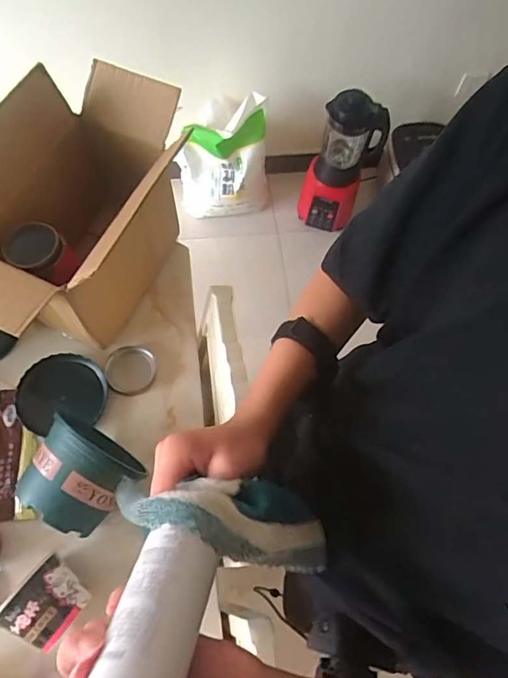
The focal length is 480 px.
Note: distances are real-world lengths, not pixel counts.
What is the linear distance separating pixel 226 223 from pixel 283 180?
0.380 metres

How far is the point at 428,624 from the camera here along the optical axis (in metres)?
0.345

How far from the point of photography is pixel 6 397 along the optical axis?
2.295 ft

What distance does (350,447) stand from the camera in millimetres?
411

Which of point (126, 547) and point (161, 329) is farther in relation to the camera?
point (161, 329)

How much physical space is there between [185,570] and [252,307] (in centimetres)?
161.2

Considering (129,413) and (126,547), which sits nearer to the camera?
(126,547)

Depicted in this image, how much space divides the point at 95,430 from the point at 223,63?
1.391 meters

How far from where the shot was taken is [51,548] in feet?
2.019

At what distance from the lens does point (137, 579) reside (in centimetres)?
28.1

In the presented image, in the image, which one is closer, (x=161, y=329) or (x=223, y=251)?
(x=161, y=329)

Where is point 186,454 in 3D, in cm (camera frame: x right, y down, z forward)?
(-5.2, 8.8, 36.1)

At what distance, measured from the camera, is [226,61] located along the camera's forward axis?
1.613 meters

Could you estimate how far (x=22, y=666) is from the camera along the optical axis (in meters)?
0.556

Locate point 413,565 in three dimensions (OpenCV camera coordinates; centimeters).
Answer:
(11.2, 16.0, 33.4)

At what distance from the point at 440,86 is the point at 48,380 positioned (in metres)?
1.647

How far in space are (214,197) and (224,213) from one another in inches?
3.48

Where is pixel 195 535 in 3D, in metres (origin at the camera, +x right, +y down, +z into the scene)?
(-0.038, 0.128, 0.307)

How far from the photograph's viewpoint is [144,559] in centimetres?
29.3

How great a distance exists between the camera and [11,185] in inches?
25.34

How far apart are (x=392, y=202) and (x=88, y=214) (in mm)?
553

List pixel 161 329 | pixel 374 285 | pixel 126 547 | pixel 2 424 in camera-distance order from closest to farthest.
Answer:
pixel 374 285
pixel 126 547
pixel 2 424
pixel 161 329

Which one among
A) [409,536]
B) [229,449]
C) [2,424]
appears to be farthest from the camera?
[2,424]
